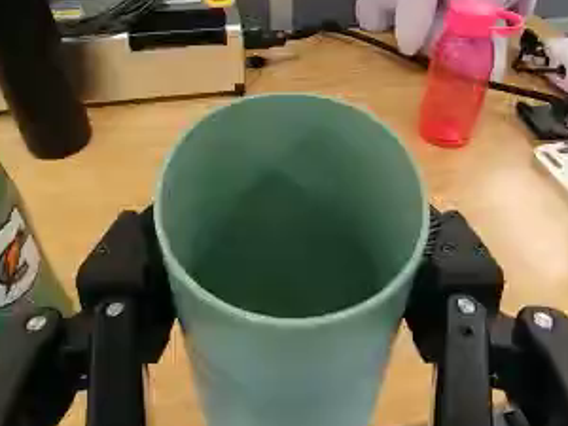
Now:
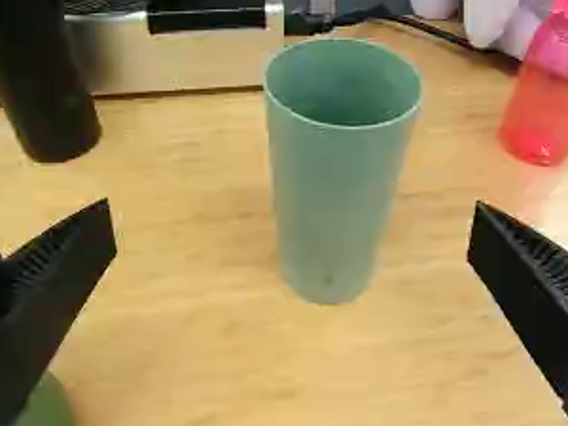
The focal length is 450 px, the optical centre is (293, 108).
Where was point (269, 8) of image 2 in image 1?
[230, 28]
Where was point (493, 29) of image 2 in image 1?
[416, 40]
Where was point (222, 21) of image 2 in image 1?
[191, 40]
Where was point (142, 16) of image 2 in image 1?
[124, 36]
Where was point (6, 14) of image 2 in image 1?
[17, 41]
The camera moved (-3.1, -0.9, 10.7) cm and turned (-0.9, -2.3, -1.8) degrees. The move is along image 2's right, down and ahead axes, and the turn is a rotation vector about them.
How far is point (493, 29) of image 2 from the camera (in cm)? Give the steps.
In image 1: (416, 40)
Lens distortion: small
Without the rotation = (416, 40) rotated by (0.9, 2.3, 1.8) degrees = (438, 36)
Parallax in x = 438 - 493 = -55 px
Pixels from centre = 438 - 293 = 145 px
Depth = (focal length * move right - pixels from centre * move ahead) / parallax = (450 * (-3.1) - 145 * 10.7) / (-55) = (-1395 - 1551.5) / (-55) = -2946.5 / (-55) = 53.6 cm
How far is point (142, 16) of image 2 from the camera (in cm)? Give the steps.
In image 1: (124, 36)
Lens distortion: small
Without the rotation = (124, 36) rotated by (0.9, 2.3, 1.8) degrees = (146, 25)
Parallax in y = 25 - 16 = 9 px, too small to triangulate
Estimated depth: about 46.7 cm
